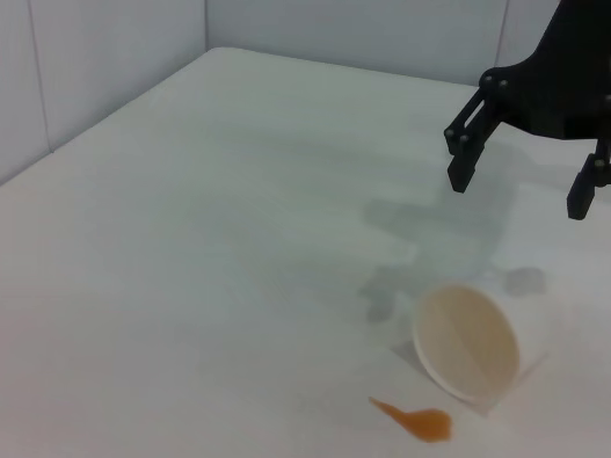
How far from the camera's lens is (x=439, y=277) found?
52.9 cm

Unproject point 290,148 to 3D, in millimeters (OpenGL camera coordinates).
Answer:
(-15, 80, -699)

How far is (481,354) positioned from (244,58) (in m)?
0.60

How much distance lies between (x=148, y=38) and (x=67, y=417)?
0.53 metres

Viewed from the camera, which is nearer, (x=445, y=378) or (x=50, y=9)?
(x=445, y=378)

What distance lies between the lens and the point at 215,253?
52.9cm

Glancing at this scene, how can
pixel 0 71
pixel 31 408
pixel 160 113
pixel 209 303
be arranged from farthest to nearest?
pixel 160 113 > pixel 0 71 > pixel 209 303 > pixel 31 408

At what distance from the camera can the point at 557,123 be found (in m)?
0.41

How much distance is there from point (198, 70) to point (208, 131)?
187 mm

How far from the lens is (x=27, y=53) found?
0.59m

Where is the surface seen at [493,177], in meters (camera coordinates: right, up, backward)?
(0.179, 0.049, -0.681)

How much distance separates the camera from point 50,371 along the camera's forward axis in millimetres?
409

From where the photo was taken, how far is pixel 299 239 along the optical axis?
1.823 ft

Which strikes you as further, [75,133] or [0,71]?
[75,133]

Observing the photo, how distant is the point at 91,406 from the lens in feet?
1.28

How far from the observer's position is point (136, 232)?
545 mm

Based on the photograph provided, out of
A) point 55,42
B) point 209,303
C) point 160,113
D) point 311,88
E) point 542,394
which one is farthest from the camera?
point 311,88

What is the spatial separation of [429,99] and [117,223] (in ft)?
1.47

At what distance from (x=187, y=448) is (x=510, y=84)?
28.2 cm

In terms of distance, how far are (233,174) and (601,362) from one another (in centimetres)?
34.0

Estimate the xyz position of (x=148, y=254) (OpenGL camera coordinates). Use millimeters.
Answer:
(-116, -19, -520)

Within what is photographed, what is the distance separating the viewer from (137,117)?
73.1 cm

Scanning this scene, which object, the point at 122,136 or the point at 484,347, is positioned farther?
the point at 122,136
